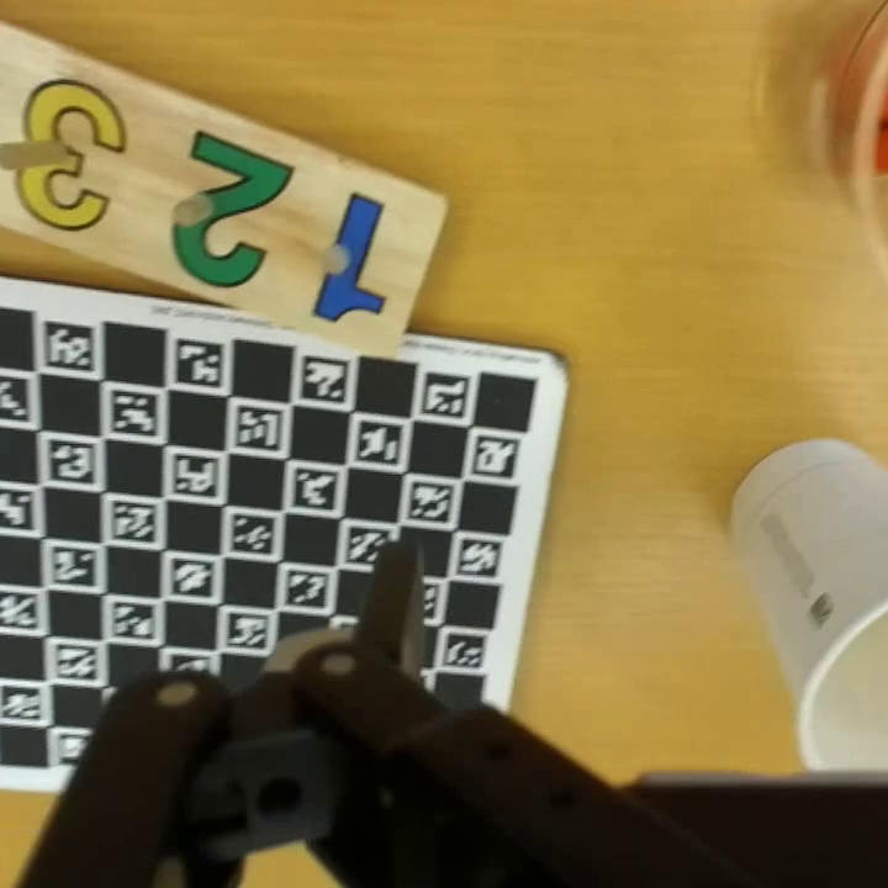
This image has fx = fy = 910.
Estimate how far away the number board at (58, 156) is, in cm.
25.9
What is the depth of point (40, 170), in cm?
25.5
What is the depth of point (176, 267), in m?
0.268
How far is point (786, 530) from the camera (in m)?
0.288
